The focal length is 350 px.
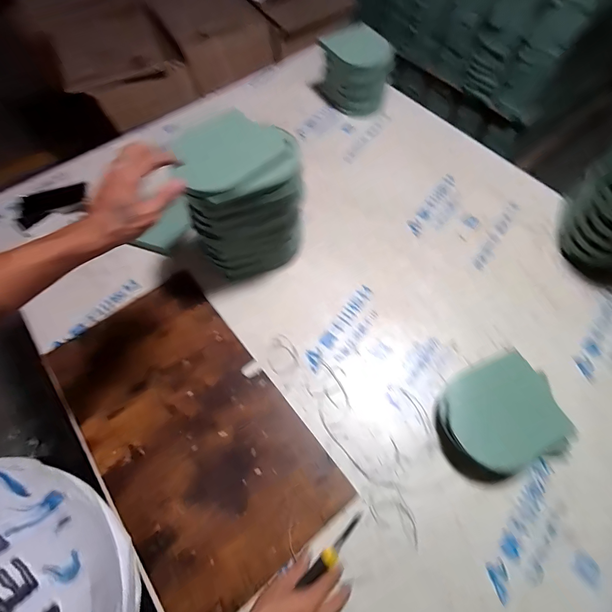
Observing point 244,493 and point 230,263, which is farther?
point 230,263

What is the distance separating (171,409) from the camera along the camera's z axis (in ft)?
2.083

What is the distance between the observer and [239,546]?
1.788 feet

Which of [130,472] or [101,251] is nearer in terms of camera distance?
[101,251]

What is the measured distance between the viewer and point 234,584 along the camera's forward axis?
0.522 m

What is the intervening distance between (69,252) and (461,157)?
0.893 meters

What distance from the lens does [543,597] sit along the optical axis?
0.515 metres

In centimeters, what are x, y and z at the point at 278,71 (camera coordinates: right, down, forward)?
(-8.1, -69.4, 104.9)

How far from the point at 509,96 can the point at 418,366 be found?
1318mm

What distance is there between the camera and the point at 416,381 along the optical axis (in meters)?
0.658

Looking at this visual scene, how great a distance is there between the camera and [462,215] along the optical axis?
2.683 ft

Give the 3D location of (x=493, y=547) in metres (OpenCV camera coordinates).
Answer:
(0.289, 0.371, 0.544)

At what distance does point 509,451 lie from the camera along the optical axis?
1.822ft

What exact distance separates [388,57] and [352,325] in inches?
27.77

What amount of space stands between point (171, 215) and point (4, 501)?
0.574m

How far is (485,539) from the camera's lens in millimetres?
546

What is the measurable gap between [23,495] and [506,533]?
0.638 m

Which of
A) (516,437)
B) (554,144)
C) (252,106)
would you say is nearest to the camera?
(516,437)

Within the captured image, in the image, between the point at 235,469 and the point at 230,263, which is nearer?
the point at 235,469

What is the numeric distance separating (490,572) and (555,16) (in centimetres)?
158.5

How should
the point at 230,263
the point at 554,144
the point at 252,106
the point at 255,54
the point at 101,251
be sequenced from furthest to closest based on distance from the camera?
the point at 554,144 → the point at 255,54 → the point at 252,106 → the point at 230,263 → the point at 101,251

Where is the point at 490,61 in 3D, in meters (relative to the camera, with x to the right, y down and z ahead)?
(0.711, -0.944, 1.368)

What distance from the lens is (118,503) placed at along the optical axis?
0.574 m
